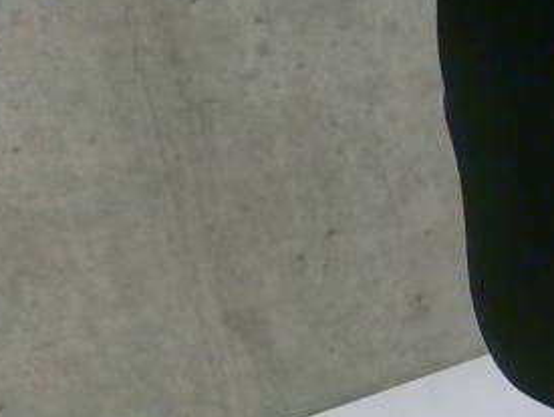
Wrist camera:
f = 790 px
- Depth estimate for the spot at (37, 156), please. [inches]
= 26.6
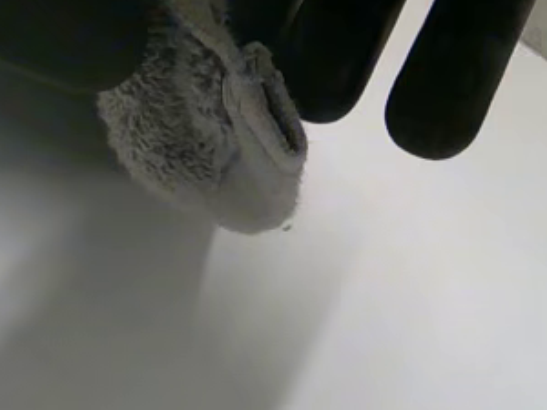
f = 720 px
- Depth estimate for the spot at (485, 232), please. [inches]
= 14.7
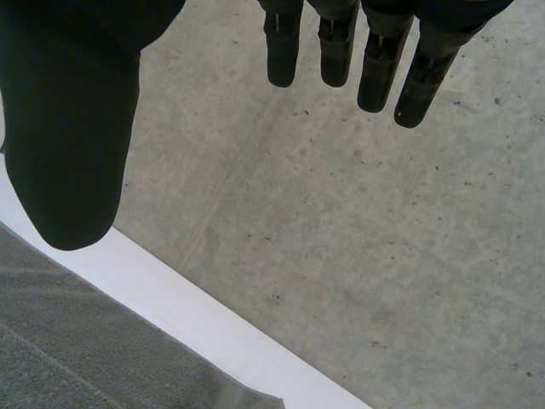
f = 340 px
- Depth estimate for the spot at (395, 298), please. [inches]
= 24.3
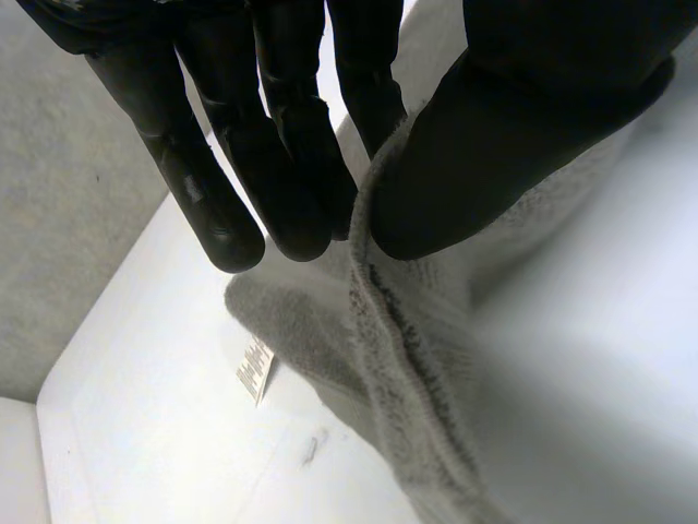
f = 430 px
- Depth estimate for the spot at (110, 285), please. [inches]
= 27.4
